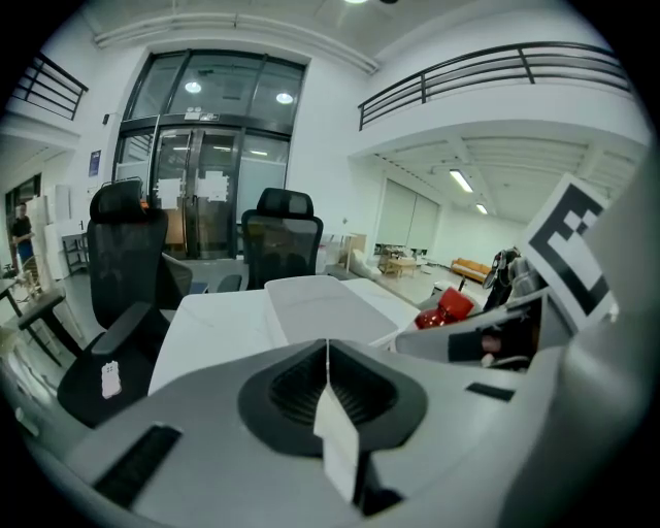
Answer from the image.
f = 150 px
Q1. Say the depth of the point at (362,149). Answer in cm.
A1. Approximately 240.2 centimeters.

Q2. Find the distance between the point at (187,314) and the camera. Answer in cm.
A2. I'd say 29.8 centimeters.

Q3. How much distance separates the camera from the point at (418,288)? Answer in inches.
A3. 124.9 inches.

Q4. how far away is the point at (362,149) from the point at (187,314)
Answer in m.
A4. Roughly 3.205 meters.

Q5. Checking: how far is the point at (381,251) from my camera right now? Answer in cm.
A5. I'd estimate 427.1 centimeters.

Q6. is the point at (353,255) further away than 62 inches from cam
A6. yes

